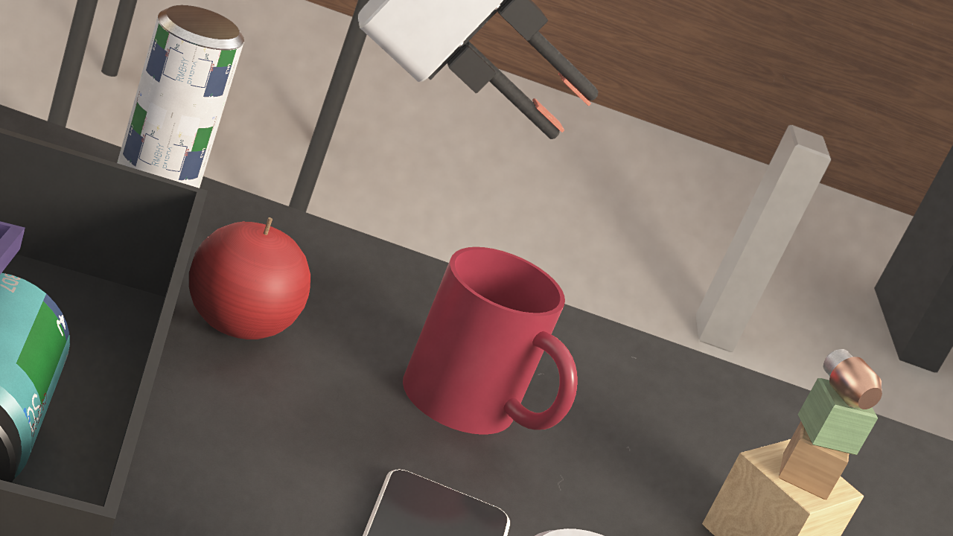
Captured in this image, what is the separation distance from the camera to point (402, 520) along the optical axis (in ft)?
2.61

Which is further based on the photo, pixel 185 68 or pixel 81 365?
pixel 185 68

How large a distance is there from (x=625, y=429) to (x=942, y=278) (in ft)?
6.31

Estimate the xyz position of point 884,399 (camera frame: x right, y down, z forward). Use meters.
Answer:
(0.699, 0.225, 2.664)

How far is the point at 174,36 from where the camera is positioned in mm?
915

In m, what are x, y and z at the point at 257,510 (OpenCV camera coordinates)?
(-0.109, 0.121, 0.777)

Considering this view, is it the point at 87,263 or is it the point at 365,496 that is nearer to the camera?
the point at 365,496

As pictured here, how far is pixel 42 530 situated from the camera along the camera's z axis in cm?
62.2

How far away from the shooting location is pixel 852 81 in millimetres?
3385

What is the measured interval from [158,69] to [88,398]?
0.737 feet

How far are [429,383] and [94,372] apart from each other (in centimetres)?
19.1

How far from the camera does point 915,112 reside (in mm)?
3411

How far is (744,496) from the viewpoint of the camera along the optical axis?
88.3 centimetres

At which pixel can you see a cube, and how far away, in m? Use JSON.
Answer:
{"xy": [834, 420], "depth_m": 0.849}

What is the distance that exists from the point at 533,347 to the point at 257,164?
1.77 meters

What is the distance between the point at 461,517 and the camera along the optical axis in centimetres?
81.7

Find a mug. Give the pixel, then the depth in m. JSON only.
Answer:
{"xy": [489, 345], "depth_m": 0.875}

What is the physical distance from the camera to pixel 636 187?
3095 millimetres

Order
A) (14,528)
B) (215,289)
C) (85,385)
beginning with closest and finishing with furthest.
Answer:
(14,528), (85,385), (215,289)
